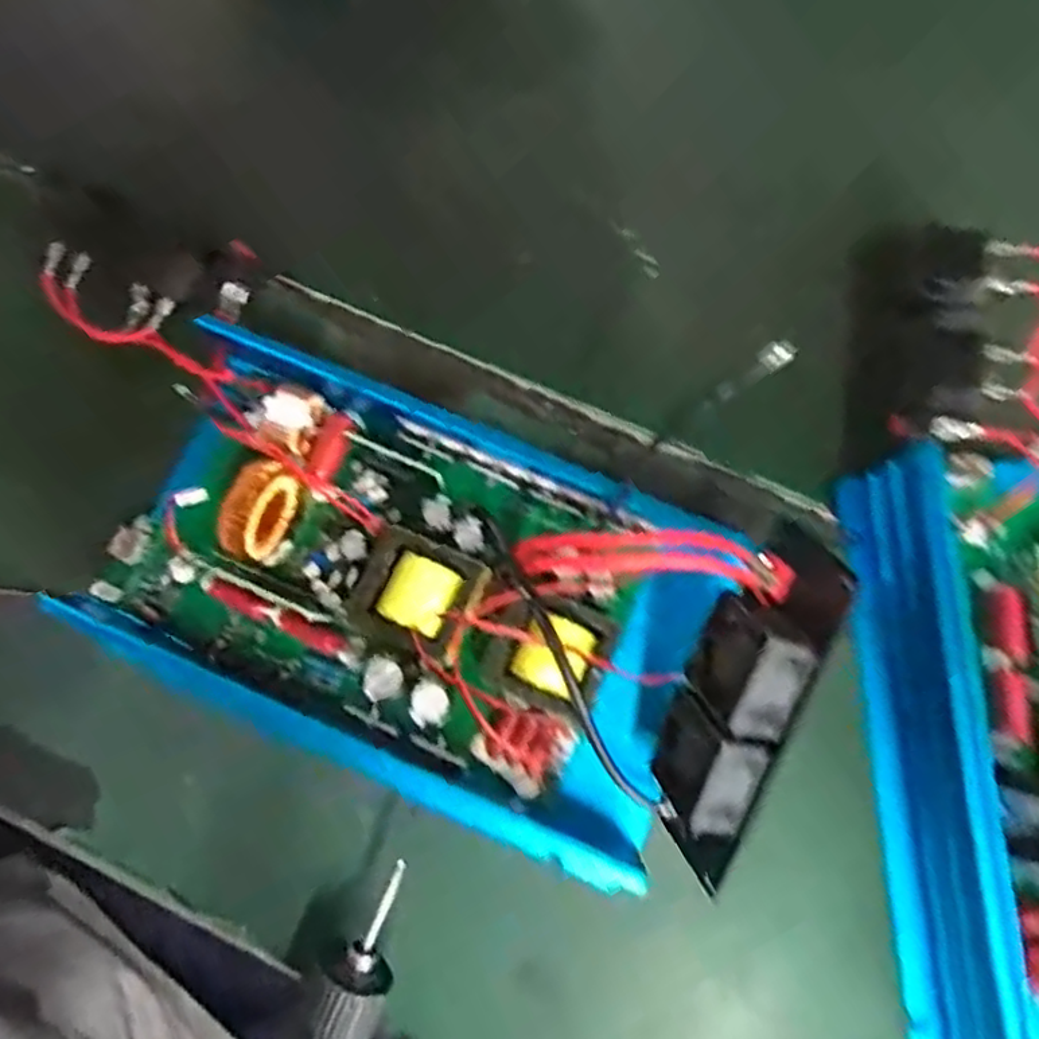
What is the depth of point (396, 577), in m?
0.29
